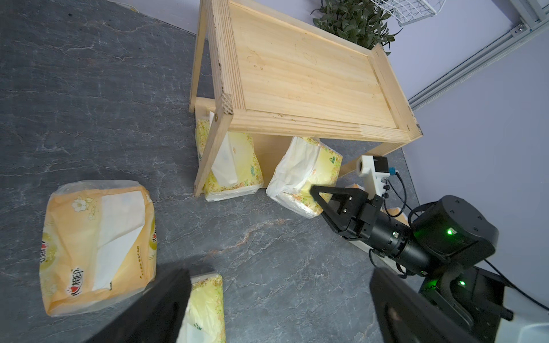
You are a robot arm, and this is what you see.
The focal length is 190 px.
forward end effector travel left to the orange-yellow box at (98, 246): 4.3 in
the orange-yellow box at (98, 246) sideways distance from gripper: 8.7 in to the left
